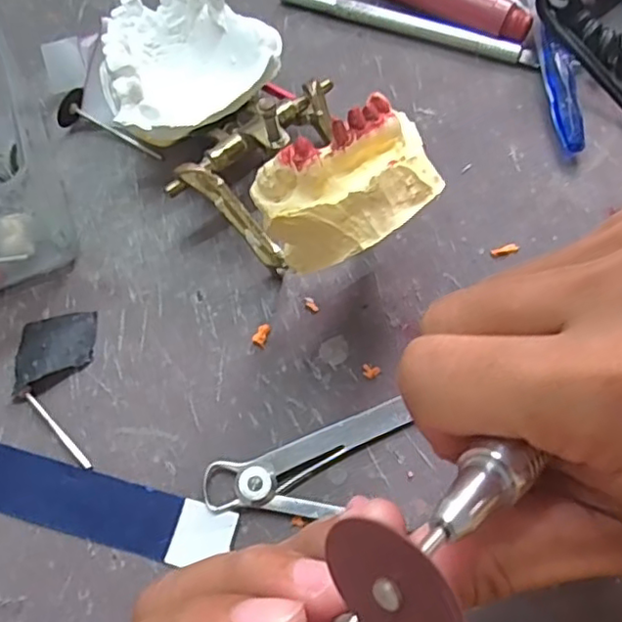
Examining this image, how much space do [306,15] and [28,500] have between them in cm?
24.0

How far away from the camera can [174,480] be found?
0.215 metres

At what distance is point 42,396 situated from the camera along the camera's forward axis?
22.7 cm

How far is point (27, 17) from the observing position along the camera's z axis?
0.300 metres

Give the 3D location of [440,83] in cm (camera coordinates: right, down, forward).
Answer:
(5.8, -10.1, 27.7)

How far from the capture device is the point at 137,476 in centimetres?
21.6

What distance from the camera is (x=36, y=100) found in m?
0.277

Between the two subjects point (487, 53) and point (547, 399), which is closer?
point (547, 399)

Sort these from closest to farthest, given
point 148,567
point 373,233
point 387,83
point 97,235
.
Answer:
point 373,233, point 148,567, point 97,235, point 387,83

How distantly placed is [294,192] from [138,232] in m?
0.099

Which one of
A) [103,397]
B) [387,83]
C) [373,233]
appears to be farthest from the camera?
[387,83]

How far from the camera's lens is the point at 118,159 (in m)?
0.267

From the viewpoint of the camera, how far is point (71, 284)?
0.245 m

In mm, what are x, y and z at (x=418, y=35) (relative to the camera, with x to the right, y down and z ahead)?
(49, -127, 286)

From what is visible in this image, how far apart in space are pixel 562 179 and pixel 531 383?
168mm

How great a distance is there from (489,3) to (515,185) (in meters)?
0.085

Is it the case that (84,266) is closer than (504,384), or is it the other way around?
(504,384)

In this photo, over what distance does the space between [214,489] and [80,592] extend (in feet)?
0.169

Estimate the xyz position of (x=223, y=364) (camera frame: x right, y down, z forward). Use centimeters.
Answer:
(-3.2, 2.0, 23.0)

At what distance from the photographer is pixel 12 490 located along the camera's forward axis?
21.5 cm

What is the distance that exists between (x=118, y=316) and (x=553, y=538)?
17.1 cm

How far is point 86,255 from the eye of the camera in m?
0.250
